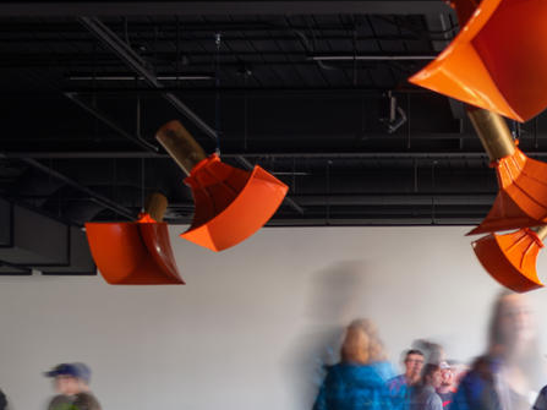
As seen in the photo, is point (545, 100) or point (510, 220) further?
point (510, 220)

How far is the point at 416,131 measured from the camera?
35.0 ft

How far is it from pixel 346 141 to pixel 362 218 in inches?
183

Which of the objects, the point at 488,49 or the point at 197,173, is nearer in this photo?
the point at 488,49

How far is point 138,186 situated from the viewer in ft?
44.5

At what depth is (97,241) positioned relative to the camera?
6.85 metres

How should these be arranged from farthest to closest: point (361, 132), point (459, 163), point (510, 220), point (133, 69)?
point (459, 163), point (361, 132), point (133, 69), point (510, 220)

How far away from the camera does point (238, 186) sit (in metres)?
5.49

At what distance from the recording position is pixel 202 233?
18.1ft

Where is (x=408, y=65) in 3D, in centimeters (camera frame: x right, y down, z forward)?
(107, -111, 955)

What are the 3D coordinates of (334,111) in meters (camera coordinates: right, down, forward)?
(0.54, -0.82, 10.66)

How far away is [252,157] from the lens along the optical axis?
11430 mm

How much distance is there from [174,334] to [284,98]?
5605mm

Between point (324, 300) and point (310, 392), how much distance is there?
0.58 meters

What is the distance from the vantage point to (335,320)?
5.49m

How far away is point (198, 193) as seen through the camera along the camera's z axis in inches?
224

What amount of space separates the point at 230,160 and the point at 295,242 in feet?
14.5

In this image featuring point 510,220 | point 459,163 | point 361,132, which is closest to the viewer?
point 510,220

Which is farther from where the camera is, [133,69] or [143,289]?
[143,289]

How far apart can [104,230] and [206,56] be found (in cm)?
292

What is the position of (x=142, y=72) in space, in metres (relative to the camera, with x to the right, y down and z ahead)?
(-0.89, -0.90, 8.25)

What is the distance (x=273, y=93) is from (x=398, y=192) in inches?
128

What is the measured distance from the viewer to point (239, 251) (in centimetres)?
1555
